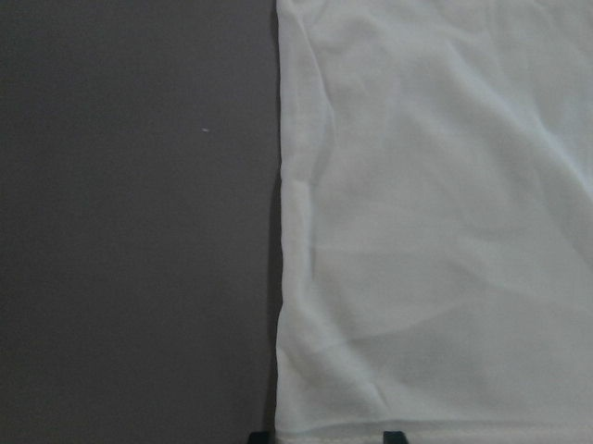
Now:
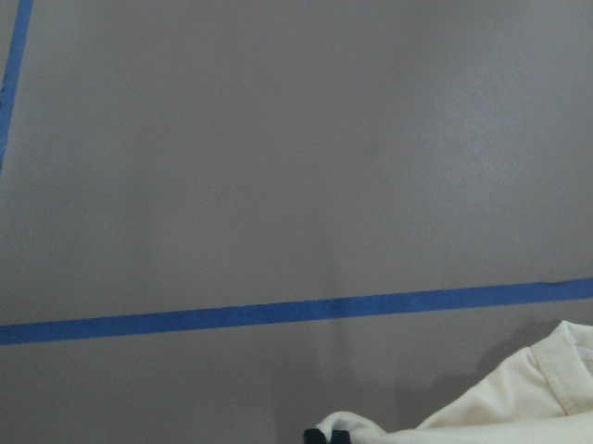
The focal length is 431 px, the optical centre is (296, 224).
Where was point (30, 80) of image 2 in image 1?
out of view
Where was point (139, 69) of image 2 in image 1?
out of view
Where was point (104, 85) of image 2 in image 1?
out of view
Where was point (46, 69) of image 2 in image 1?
out of view
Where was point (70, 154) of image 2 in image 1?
out of view
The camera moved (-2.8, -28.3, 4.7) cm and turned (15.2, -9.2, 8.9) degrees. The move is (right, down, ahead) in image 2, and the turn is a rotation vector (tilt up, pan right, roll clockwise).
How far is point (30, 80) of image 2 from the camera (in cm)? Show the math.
Same point in image 1: out of view, so can't triangulate
Depth by eye ≈ 28.0 cm
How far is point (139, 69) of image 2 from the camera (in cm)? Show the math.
Same point in image 1: out of view, so can't triangulate
Depth by eye ≈ 27.7 cm
